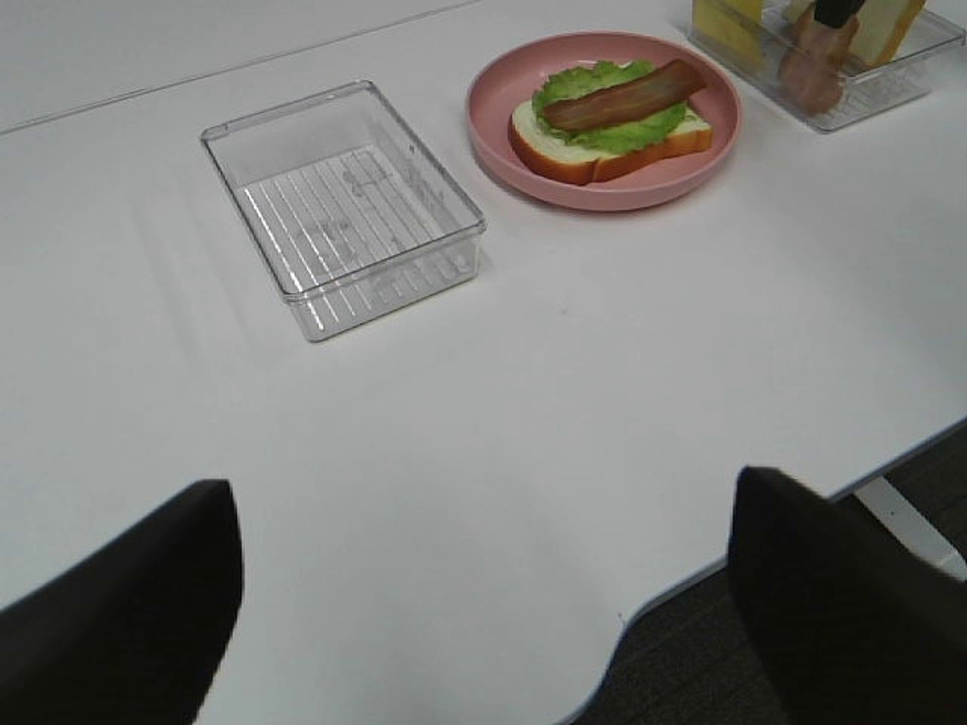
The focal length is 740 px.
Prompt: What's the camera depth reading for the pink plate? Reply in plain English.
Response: Its depth is about 62.6 cm.

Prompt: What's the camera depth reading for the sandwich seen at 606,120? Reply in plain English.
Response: Its depth is about 55.3 cm.

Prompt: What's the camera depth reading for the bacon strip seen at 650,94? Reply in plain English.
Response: Its depth is about 56.1 cm.

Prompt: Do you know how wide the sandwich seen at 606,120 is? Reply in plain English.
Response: Around 13.5 cm across.

